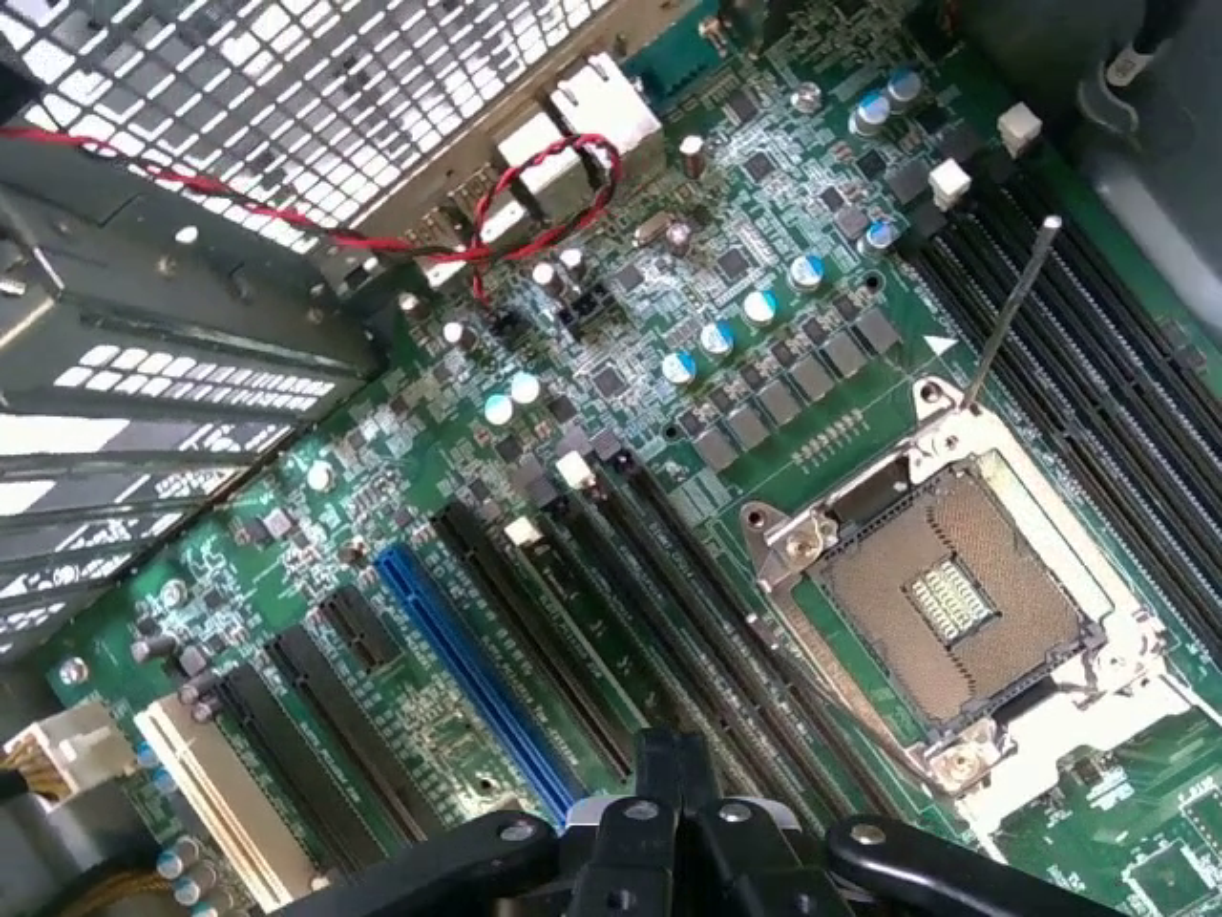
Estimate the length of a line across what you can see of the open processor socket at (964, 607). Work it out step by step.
Physical span ≈ 7.7 cm
Edge pixels: (844, 700), (1079, 520)
Apparent span = √((1079 − 844)² + (700 − 520)²) = 296 px
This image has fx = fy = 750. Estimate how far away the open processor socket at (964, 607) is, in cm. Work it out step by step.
Distance from the camera = focal length × physical span / apparent span = 750 × 7.7 / 296 = 19.5 cm
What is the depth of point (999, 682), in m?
0.197
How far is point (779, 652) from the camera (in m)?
0.203
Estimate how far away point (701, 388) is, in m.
0.206
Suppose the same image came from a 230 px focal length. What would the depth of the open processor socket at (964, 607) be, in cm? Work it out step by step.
Distance from the camera = focal length × physical span / apparent span = 230 × 7.7 / 296 = 6.0 cm
